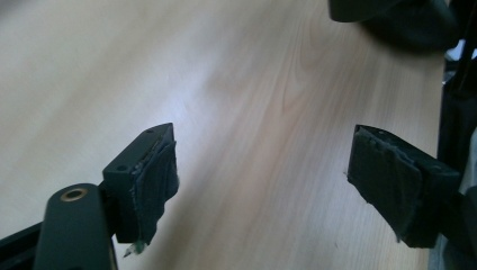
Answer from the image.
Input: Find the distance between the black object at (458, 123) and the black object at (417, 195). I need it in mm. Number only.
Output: 187
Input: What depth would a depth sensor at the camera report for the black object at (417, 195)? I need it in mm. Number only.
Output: 82
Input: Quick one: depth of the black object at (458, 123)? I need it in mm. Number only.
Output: 212
